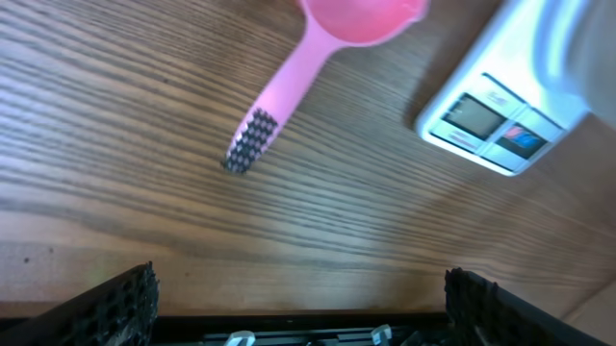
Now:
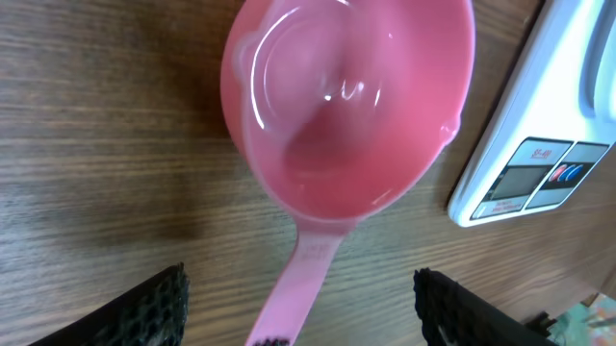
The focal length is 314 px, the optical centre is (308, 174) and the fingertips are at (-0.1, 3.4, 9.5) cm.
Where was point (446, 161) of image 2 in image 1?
[422, 78]
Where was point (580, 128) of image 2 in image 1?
[535, 93]
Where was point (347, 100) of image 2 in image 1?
out of view
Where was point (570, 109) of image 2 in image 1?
[524, 66]
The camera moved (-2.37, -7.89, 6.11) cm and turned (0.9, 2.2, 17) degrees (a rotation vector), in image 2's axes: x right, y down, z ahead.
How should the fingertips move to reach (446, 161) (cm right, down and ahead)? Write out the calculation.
In image 1: (422, 78)
Lens distortion: small
Without the rotation = (422, 78) rotated by (-0.9, -2.2, -17) degrees = (377, 58)
Parallax in y = 58 - 161 = -103 px
Pixels from centre = 58 - 174 = -116 px
Depth = (focal length * move down - pixels from centre * move ahead) / parallax = (314 * (-7.89) - (-116) * 6.11) / (-103) = (-2477.46 - (-708.76)) / (-103) = -1768.7 / (-103) = 17.2 cm
Right of the camera = (x - centre x) * depth / focal length = (446 - 308) * 17.2 / 314 = 7.6 cm
Down from the camera = (y - centre y) * depth / focal length = (161 - 174) * 17.2 / 314 = -0.7 cm
Offset = (right, down, depth) - fingertips = (7.6, -0.7, 17.2) - (-0.1, 3.4, 9.5) = (7.7, -4.1, 7.7) cm
Between the fingers? no
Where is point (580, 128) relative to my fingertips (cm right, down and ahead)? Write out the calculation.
In image 1: (535, 93)
Lens distortion: small
Without the rotation = (535, 93) rotated by (-0.9, -2.2, -17) degrees = (485, 41)
Parallax in x = 485 - 580 = -95 px
Pixels from centre = 485 - 308 = 177 px
Depth = (focal length * move right - pixels from centre * move ahead) / parallax = (314 * (-2.37) - 177 * 6.11) / (-95) = (-744.18 - 1081.47) / (-95) = -1825.65 / (-95) = 19.2 cm
Right of the camera: about 16.9 cm
Down from the camera: about -2.8 cm
Offset = (right, down, depth) - fingertips = (16.9, -2.8, 19.2) - (-0.1, 3.4, 9.5) = (17.0, -6.2, 9.7) cm
Between the fingers? no
